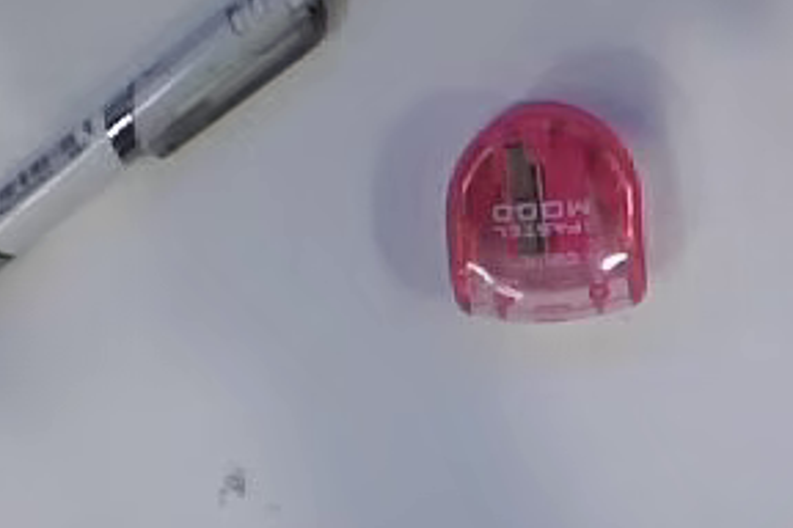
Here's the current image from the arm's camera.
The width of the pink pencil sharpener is 4 centimetres.
